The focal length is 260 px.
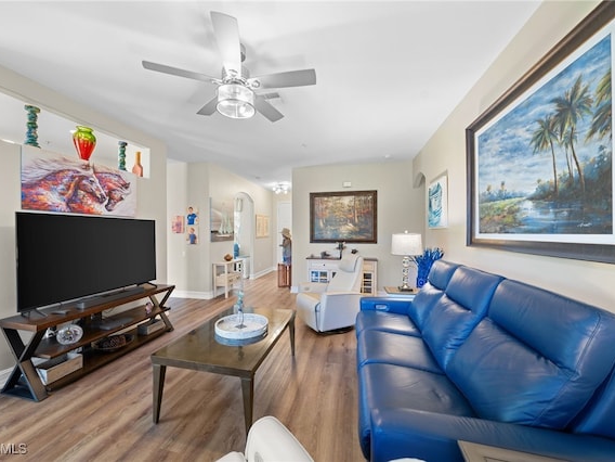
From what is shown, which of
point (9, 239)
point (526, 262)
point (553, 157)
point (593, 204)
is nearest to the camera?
point (593, 204)

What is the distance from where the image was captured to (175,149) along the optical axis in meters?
4.25

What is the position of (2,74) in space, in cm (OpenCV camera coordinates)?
(-263, -135, 211)

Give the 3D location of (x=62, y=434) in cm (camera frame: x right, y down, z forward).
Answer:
(-163, 135, 164)

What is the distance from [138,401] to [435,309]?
2.47 m

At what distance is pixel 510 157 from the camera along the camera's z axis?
1.83 metres

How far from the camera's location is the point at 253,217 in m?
7.22

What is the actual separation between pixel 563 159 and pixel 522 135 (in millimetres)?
420

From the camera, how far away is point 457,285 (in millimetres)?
2009

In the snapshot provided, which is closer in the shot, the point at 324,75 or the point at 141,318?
the point at 324,75

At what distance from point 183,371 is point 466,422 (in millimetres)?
2371

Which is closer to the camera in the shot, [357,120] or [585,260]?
[585,260]

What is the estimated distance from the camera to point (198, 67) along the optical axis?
2.16 metres

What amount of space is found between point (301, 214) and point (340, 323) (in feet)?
9.36

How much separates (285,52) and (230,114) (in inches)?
25.3

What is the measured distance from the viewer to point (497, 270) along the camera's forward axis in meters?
2.07

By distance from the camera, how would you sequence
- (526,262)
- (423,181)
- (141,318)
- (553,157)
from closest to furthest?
(553,157) → (526,262) → (141,318) → (423,181)

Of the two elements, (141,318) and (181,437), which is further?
(141,318)

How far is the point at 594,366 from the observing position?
3.06 ft

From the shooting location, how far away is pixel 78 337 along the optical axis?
231 cm

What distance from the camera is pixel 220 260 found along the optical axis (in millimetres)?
5480

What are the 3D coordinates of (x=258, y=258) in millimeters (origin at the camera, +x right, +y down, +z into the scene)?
(-1473, 810, 7502)

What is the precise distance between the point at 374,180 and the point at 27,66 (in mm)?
4963
